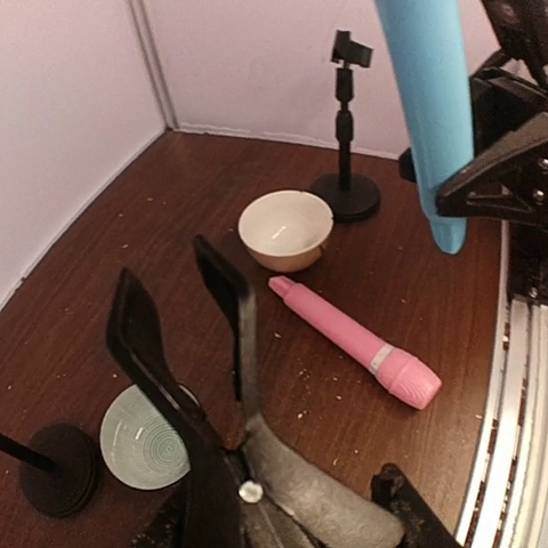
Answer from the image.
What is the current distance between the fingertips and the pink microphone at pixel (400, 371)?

28.7 cm

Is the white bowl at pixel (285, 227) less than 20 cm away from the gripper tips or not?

no

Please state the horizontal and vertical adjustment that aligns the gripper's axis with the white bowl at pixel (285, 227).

1.0 cm left / 5.3 cm down

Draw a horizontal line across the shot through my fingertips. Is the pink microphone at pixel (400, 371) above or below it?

above

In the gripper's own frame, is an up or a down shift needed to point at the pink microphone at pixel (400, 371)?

down

